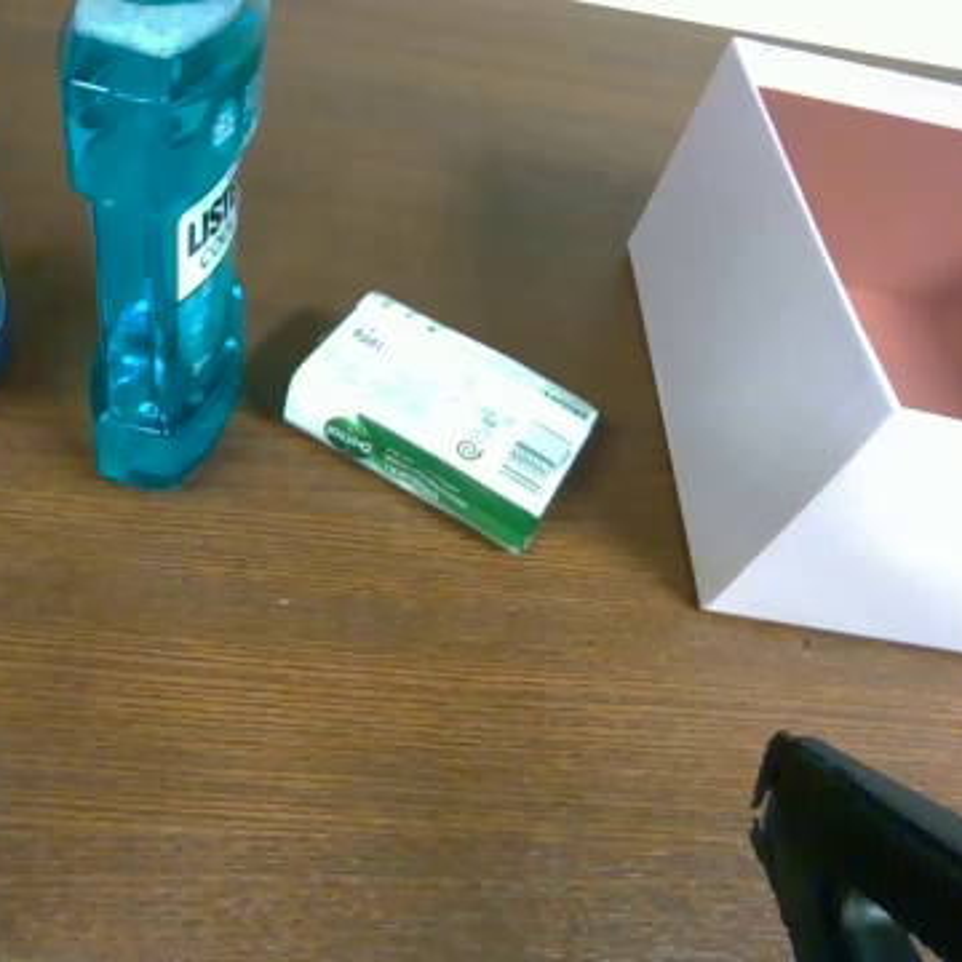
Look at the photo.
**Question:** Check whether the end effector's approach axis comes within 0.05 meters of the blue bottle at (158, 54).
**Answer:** no

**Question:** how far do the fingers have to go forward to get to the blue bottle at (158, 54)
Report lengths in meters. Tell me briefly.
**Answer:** Still 0.116 meters.

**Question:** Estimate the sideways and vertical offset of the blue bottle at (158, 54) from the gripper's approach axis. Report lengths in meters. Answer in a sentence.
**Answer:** The gripper should go 0.038 meters to the left and 0.073 meters up.

